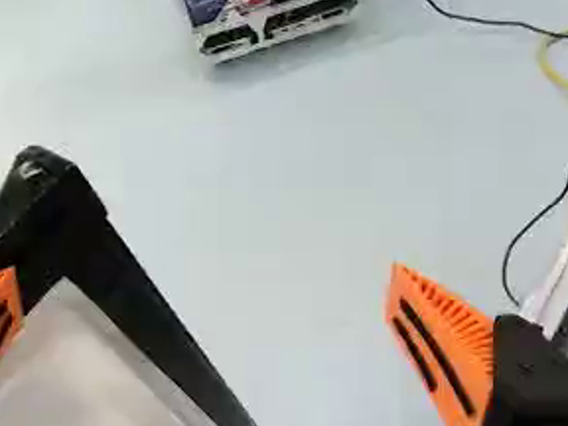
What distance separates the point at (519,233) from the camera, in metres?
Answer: approximately 1.05 m
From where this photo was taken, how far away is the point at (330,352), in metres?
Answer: approximately 0.94 m
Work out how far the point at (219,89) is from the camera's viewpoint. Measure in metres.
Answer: approximately 1.47 m
